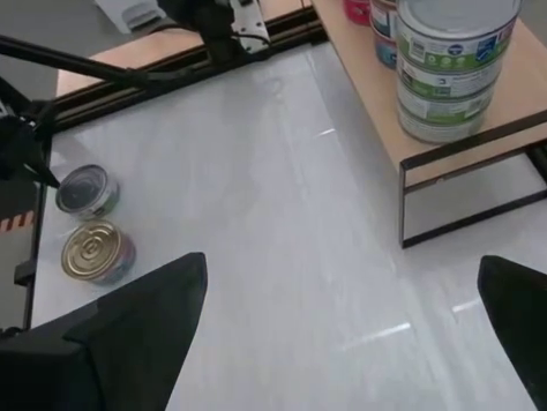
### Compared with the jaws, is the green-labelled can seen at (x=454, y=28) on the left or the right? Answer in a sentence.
To line up with the green-labelled can seen at (x=454, y=28), the gripper must shift right.

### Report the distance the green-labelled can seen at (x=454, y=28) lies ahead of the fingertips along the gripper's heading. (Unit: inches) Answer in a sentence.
To be level with the green-labelled can seen at (x=454, y=28), the gripper must still advance 7 in.

